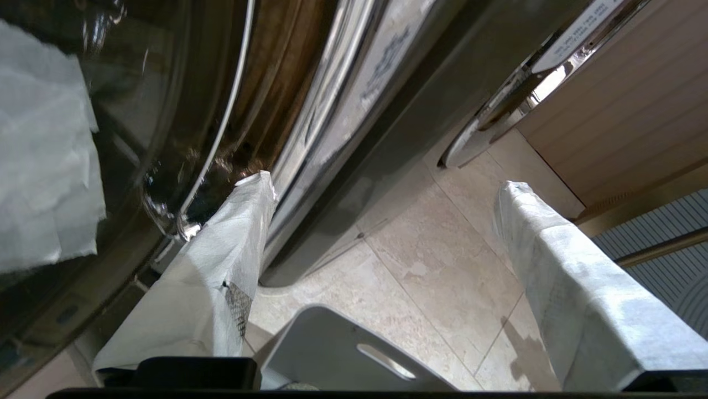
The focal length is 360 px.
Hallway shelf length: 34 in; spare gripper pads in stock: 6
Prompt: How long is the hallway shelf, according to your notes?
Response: 34 in

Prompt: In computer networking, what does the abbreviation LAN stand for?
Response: Local area network

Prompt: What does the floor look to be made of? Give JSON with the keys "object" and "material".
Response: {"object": "floor", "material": "stone or ceramic tile"}

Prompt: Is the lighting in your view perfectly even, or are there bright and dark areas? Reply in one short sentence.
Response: The lighting is uneven, with bright patches on the floor and darker areas at the left.

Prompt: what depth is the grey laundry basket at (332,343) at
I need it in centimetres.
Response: 43.5

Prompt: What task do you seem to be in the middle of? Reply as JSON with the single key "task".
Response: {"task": "handling laundry at a washing machine or dryer"}

